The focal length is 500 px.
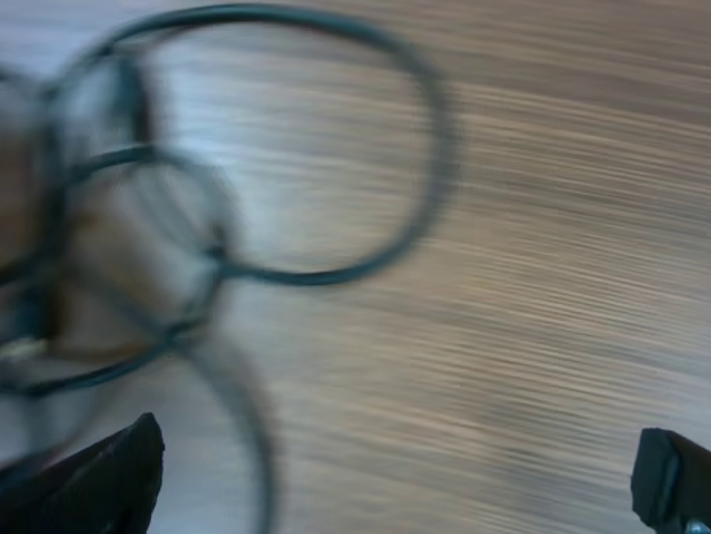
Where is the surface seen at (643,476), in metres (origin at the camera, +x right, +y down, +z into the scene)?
(0.055, 0.040, 0.090)

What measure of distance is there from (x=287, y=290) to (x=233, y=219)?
0.04 meters

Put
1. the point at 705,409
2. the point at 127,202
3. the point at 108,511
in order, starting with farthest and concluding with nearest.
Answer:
the point at 127,202, the point at 705,409, the point at 108,511

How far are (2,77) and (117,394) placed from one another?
0.15 m

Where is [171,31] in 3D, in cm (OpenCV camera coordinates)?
(-8.0, -10.4, 22.9)

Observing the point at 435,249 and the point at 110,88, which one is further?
the point at 110,88

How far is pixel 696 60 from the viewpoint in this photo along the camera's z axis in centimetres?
18.8

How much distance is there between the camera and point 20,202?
24.2cm

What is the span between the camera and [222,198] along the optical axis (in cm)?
22.4

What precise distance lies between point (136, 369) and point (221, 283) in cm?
5.5

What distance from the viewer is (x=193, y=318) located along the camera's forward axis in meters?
0.23

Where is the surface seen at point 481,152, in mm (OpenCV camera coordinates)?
(53, -48, 203)

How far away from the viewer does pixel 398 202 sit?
21.0 centimetres

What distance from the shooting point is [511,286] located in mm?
200

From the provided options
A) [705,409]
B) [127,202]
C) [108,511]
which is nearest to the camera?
[108,511]

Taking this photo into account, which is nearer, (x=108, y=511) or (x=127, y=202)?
(x=108, y=511)

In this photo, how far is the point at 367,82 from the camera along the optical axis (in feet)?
0.70

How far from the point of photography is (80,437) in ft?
0.77

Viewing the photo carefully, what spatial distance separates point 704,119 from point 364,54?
14.2 centimetres

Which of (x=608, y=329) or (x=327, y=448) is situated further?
(x=327, y=448)

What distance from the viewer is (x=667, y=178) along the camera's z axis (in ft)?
0.62

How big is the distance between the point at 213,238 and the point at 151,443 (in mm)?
138

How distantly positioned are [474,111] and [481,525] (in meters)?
0.17
